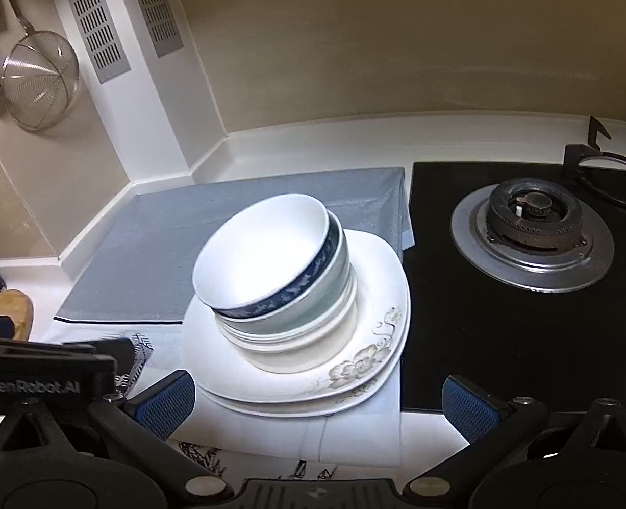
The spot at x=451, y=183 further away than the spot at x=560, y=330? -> yes
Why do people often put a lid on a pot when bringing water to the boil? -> A lid keeps the heat in, so the water boils faster.
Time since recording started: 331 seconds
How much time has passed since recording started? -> 331 seconds have passed since recording started.
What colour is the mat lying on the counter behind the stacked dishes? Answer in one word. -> Grey
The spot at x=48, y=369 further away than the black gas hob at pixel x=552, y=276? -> no
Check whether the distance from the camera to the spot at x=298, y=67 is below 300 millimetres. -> no
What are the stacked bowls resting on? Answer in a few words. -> White plates
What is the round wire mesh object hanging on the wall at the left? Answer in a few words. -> A mesh strainer
